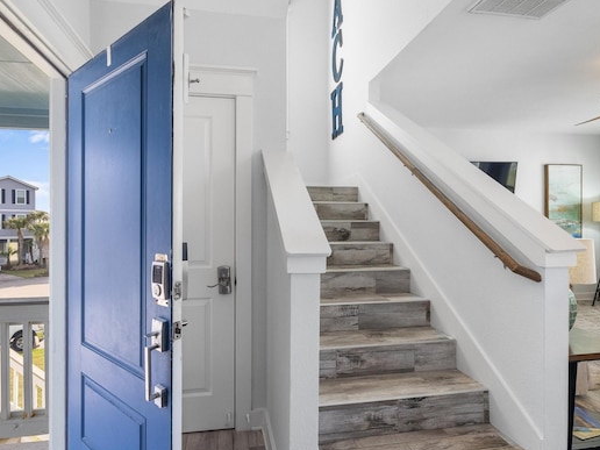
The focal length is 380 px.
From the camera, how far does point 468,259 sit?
2239mm

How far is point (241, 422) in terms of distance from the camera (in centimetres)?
242

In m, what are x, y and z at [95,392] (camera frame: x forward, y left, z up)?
(1.64, 0.89, -0.73)

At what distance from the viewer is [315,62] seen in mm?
5003

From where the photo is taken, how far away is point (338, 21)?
14.9 ft

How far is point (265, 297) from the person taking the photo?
247 centimetres

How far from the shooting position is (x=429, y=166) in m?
2.47

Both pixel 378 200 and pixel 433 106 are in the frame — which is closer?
pixel 378 200

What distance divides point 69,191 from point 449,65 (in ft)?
10.0

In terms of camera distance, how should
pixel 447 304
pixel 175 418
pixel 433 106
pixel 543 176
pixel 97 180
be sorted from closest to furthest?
1. pixel 175 418
2. pixel 97 180
3. pixel 447 304
4. pixel 433 106
5. pixel 543 176

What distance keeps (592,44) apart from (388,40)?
156 cm

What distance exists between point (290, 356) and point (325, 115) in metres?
4.06

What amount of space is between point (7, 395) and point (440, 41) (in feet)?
12.6

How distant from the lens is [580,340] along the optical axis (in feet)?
7.02

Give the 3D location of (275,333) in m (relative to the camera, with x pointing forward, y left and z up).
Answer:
(2.09, 0.14, -0.59)

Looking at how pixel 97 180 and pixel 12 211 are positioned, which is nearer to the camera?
pixel 97 180

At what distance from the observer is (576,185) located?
617cm

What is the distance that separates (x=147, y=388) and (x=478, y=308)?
5.78 feet

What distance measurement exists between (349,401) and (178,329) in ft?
3.47

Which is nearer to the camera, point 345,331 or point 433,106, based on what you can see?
point 345,331

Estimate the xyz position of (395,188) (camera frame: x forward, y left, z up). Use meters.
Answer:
(3.11, -0.77, 0.29)

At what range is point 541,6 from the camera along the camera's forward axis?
8.00ft

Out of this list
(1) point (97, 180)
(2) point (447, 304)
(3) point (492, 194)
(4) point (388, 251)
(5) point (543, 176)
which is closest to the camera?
(1) point (97, 180)
